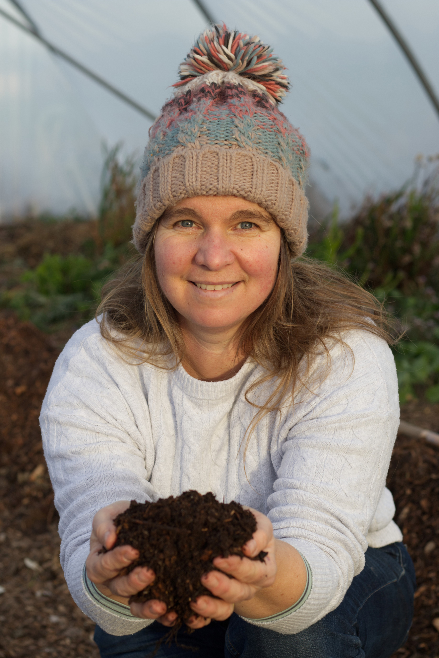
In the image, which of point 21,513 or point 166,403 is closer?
point 166,403

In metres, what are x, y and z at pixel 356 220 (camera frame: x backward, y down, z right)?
(-4.97, -0.99, 1.24)

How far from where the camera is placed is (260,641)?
1467 mm

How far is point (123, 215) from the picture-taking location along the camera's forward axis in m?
5.98

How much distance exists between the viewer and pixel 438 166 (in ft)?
15.6

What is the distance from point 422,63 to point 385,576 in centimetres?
418

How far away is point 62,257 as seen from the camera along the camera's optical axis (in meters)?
6.61

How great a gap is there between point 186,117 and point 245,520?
1.14 meters

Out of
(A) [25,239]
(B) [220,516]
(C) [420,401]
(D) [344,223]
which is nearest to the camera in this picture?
(B) [220,516]

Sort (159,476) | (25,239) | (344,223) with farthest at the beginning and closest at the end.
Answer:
1. (25,239)
2. (344,223)
3. (159,476)

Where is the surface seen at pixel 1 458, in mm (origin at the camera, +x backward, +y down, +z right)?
(-3367, 796, -1340)

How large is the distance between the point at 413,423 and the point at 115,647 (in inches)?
84.9

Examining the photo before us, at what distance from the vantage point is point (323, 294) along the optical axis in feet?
6.32

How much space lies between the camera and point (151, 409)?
1.87 m

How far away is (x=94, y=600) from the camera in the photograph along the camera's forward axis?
1351 mm

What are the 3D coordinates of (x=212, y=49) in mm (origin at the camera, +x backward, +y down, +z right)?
(-1705, -871, -23)

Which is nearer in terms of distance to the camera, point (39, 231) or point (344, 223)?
point (344, 223)

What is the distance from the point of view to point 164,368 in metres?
1.89

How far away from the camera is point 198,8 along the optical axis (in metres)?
5.58

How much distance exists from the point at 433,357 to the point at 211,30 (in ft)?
9.08

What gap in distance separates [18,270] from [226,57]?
515 centimetres

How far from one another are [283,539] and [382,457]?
401 mm

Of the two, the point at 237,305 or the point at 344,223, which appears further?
the point at 344,223
